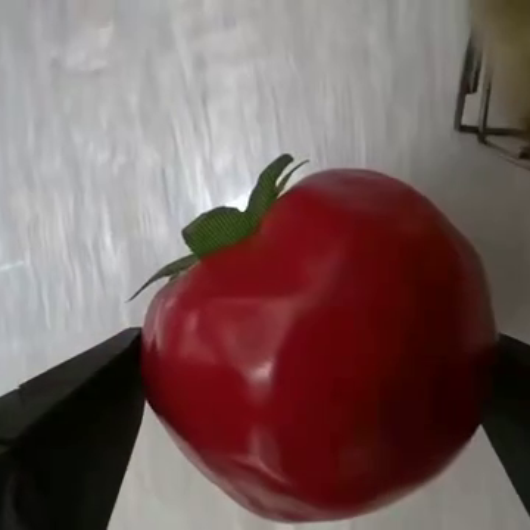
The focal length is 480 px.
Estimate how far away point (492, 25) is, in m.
0.118
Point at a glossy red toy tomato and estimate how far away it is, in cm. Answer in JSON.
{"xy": [321, 342], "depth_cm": 7.3}
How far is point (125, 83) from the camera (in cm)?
14.0
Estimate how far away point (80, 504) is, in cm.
7.5
